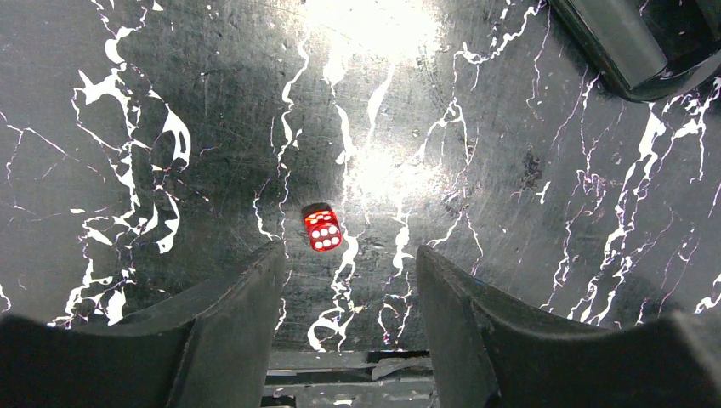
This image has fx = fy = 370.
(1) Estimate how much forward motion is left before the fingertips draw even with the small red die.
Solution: about 4.4 centimeters
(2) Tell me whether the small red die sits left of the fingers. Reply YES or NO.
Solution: YES
